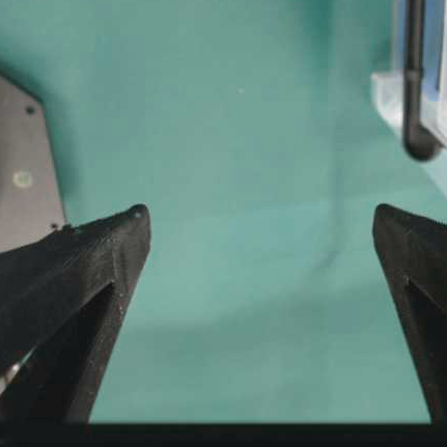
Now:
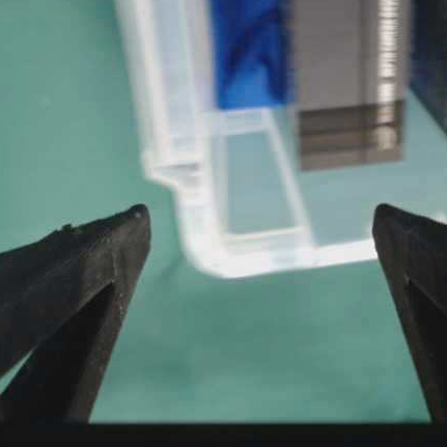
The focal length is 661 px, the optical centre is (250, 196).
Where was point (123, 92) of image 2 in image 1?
[312, 83]
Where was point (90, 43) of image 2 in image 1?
[288, 33]
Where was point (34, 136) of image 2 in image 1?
[221, 125]
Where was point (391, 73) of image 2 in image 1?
out of view
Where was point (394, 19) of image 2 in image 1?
out of view
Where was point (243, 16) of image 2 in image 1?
hidden
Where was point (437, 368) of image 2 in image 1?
on the gripper
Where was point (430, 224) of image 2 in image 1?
on the gripper
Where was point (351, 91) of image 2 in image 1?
out of view
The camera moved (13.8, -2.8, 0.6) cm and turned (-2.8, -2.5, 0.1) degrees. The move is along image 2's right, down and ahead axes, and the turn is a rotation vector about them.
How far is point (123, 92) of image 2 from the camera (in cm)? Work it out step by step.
Same point in image 1: (312, 83)
Lens distortion: small
Without the rotation = (312, 83) rotated by (2.8, 2.5, -0.1) degrees = (342, 49)
Disparity in x = 342 - 123 = 219 px
Pixels from centre = 342 - 250 = 92 px
Depth = (focal length × move right - pixels from centre × move ahead) / disparity = (661 × 13.8 - 92 × 0.6) / 219 = (9121.8 - 55.2) / 219 = 9066.6 / 219 = 41.4 cm
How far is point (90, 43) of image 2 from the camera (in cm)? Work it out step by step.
Same point in image 1: (288, 33)
Lens distortion: small
Without the rotation = (288, 33) rotated by (2.8, 2.5, -0.1) degrees = (317, -2)
Disparity in x = 317 - 90 = 227 px
Pixels from centre = 317 - 250 = 67 px
Depth = (focal length × move right - pixels from centre × move ahead) / disparity = (661 × 13.8 - 67 × 0.6) / 227 = (9121.8 - 40.2) / 227 = 9081.6 / 227 = 40.0 cm
